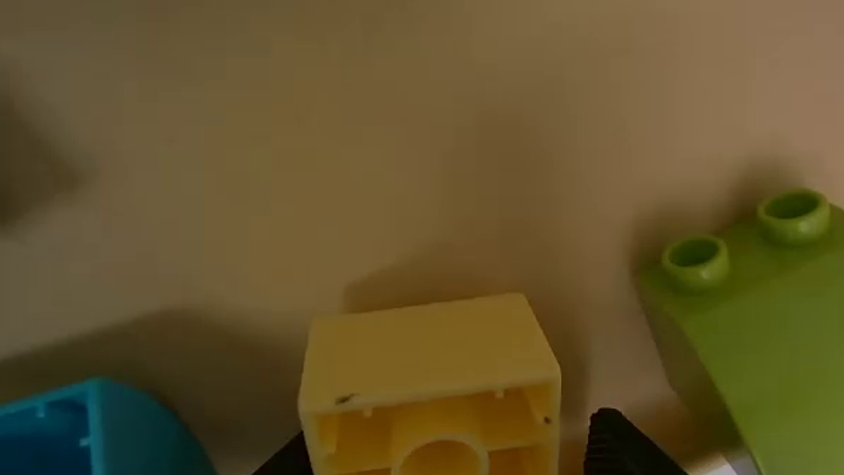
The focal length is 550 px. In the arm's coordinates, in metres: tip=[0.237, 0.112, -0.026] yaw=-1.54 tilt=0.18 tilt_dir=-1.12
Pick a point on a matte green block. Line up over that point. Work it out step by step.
Matte green block: pixel (833, 351)
Spot straight below the gripper: (467, 444)
Error right in the picture ≈ 0.045 m
Error up in the picture ≈ 0.028 m
Picture right, in the arm's axes = (cos(yaw), sin(yaw)) = (cos(-1.54), sin(-1.54)) = (0.031, -1.000)
Picture up, in the arm's axes = (-sin(yaw), cos(yaw)) = (1.000, 0.031)
Move = error right × picture right + error up × picture up = 0.045 × (0.031, -1.000) + 0.028 × (1.000, 0.031) = (0.029, -0.044) m
New position = tip + move = (0.237, 0.112) + (0.029, -0.044) = (0.266, 0.068) m
Length of the move = √(0.029² + (-0.044)²) = 0.053 m
Lined up before moving (within 0.02 m)? 0.053 ≥ 0.02, so no
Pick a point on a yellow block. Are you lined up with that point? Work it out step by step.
Yellow block: pixel (431, 351)
Spot straight below the gripper: (467, 444)
Error right in the picture ≈ -0.006 m
Error up in the picture ≈ 0.027 m
Picture right, in the arm's axes = (cos(yaw), sin(yaw)) = (cos(-1.54), sin(-1.54)) = (0.031, -1.000)
Picture up, in the arm's axes = (-sin(yaw), cos(yaw)) = (1.000, 0.031)
Move = error right × picture right + error up × picture up = -0.006 × (0.031, -1.000) + 0.027 × (1.000, 0.031) = (0.027, 0.007) m
New position = tip + move = (0.237, 0.112) + (0.027, 0.007) = (0.264, 0.119) m
Length of the move = √(0.027² + 0.007²) = 0.028 m
Lined up (within 0.02 m)? 0.028 ≥ 0.02, so no
